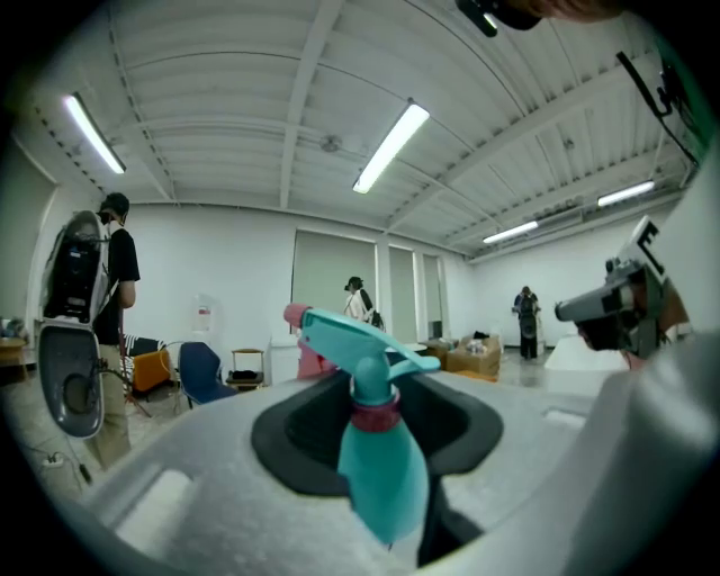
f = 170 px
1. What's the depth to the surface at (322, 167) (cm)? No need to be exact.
179 centimeters
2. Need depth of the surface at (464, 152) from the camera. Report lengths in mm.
1517 millimeters
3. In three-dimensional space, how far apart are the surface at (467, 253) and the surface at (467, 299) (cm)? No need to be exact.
128 centimeters
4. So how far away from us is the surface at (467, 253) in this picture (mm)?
4244 millimeters
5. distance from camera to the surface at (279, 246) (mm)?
2369 millimeters
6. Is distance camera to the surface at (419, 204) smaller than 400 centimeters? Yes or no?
yes
